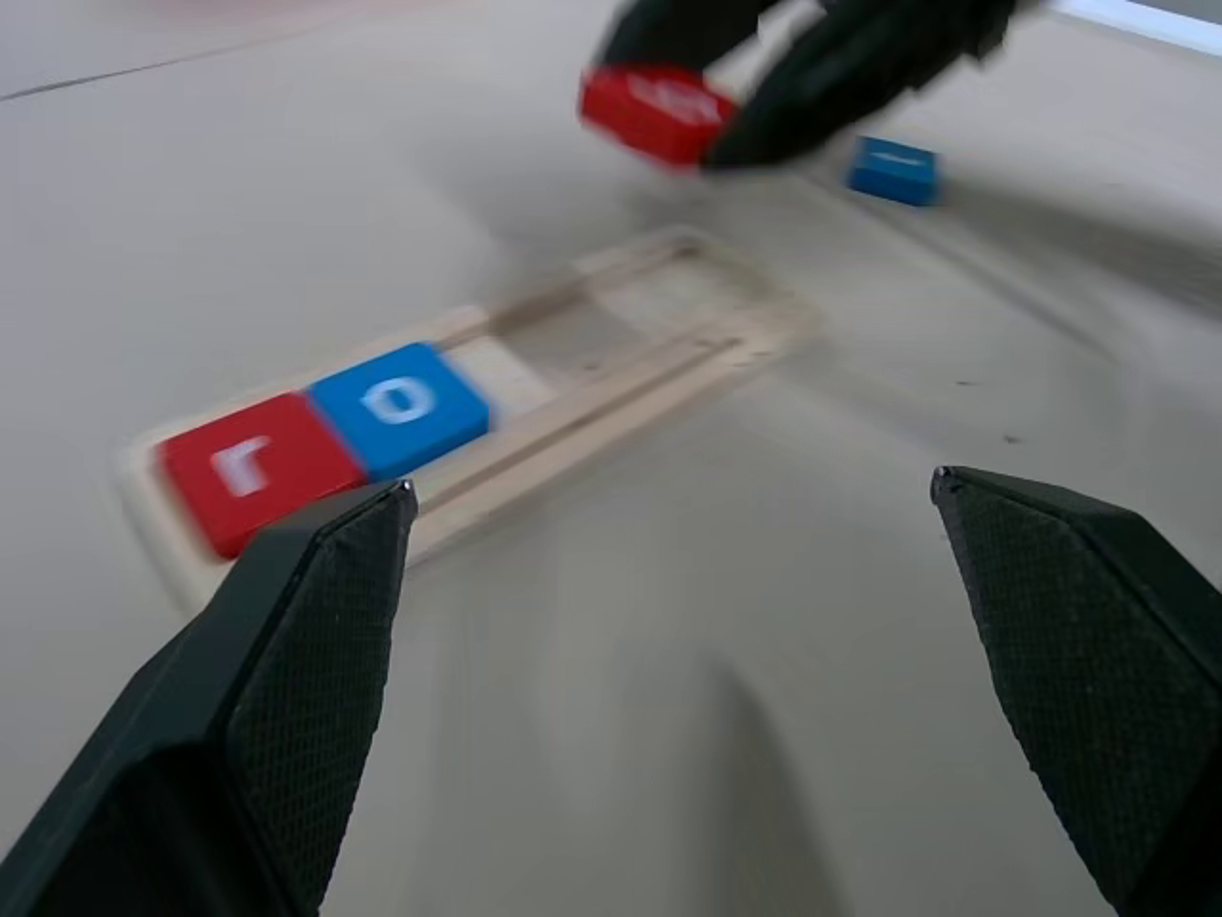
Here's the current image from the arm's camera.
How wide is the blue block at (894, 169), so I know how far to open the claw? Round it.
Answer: 3 cm
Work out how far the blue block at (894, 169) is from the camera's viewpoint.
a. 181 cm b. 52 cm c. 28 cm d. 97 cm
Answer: c. 28 cm
